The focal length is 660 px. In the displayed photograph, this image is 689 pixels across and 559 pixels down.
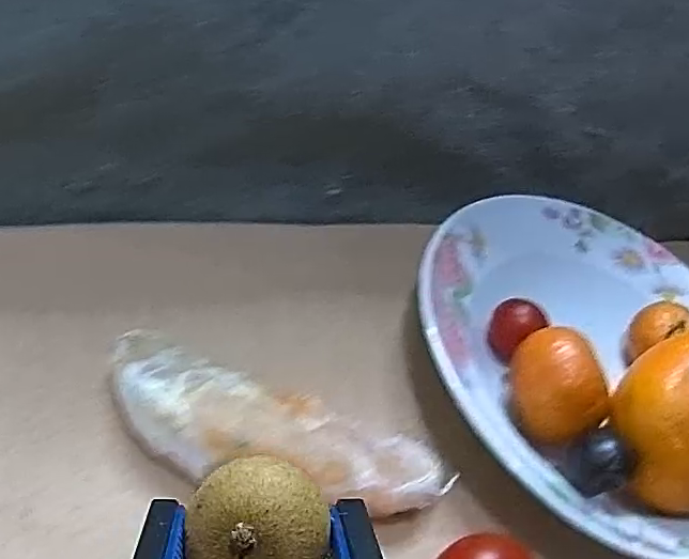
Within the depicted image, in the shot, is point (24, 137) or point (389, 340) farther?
point (389, 340)

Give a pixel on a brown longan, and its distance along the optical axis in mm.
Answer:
(258, 533), 99 mm

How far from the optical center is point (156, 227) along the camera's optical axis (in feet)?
0.84

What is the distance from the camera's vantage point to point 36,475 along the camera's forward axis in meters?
0.16

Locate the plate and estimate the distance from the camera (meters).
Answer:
(486, 250), 0.270 meters

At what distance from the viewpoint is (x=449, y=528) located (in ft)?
0.63

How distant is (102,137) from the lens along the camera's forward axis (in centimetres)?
22.5

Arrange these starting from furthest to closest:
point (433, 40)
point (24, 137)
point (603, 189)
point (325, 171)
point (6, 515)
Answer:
point (603, 189) > point (325, 171) > point (433, 40) > point (24, 137) > point (6, 515)

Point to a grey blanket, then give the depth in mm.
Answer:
(165,15), 201 mm

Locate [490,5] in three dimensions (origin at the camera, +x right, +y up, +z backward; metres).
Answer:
(0.059, 0.108, -0.240)

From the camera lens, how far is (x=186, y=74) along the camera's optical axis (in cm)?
21.9

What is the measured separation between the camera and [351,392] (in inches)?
8.67

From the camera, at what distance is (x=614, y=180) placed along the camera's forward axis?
337mm

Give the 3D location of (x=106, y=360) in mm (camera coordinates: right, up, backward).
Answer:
(-75, -25, -198)

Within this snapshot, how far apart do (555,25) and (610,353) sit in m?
0.14

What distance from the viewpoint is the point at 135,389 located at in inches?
6.88

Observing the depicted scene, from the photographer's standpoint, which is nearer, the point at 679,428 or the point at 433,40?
the point at 679,428

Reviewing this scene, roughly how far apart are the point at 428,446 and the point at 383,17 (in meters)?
0.15

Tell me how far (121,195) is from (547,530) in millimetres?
199

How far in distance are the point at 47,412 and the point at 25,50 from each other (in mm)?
118
